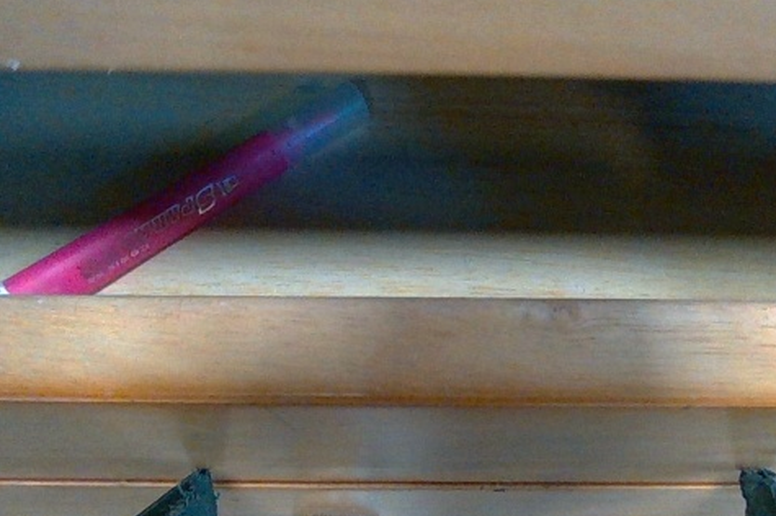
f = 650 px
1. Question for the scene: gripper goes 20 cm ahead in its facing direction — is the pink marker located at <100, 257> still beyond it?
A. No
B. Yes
A
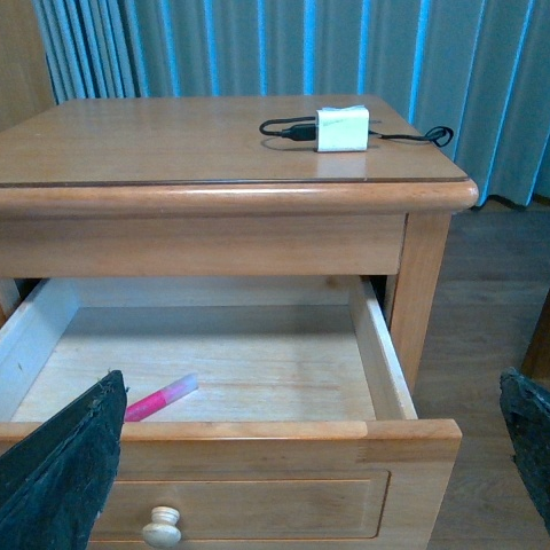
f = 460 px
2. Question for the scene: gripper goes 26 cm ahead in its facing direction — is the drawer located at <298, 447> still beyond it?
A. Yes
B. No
B
